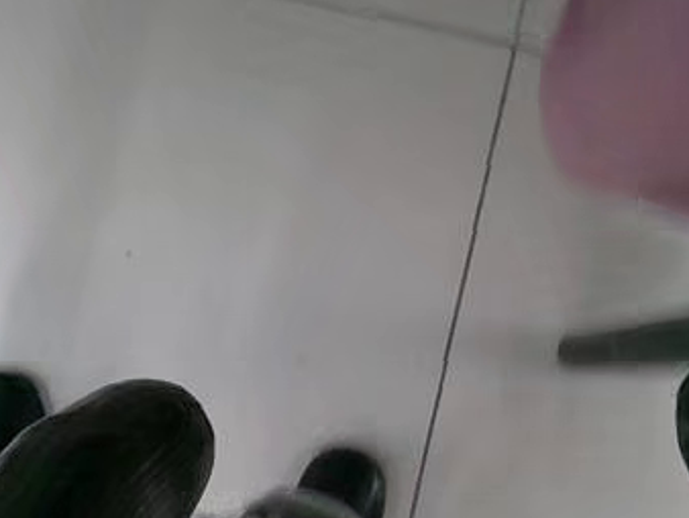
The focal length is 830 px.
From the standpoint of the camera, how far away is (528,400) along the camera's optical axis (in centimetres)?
61.9

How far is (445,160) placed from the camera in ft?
2.096

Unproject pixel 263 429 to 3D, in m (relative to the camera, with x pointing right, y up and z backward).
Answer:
(-0.062, -0.129, -0.621)

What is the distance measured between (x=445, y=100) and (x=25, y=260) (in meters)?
0.346

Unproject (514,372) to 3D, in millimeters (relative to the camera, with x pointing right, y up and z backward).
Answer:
(131, -86, -622)

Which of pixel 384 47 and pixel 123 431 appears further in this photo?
pixel 384 47

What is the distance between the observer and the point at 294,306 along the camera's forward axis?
0.630 m

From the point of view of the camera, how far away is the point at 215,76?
0.651 m

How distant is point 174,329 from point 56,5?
271 millimetres

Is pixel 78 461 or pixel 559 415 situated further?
pixel 559 415

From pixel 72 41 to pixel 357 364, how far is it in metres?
0.335

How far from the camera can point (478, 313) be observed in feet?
2.059

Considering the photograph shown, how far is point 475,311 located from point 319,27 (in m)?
0.253

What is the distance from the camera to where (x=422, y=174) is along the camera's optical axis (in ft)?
2.094

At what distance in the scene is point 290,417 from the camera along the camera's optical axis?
2.039ft

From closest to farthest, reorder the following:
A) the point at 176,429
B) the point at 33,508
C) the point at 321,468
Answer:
the point at 33,508
the point at 176,429
the point at 321,468

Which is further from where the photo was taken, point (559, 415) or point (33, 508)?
point (559, 415)

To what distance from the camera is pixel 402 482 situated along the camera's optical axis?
24.17 inches

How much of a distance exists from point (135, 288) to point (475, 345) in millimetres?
265

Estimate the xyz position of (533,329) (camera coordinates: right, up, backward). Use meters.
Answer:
(0.145, -0.054, -0.625)

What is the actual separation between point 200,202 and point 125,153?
70 mm

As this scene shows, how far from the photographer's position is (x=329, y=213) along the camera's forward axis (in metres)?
0.635

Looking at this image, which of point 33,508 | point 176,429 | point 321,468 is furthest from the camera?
point 321,468
